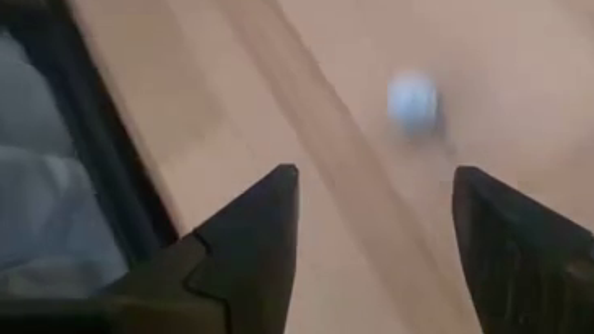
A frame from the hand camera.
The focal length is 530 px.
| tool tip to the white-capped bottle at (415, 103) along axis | 8 centimeters |
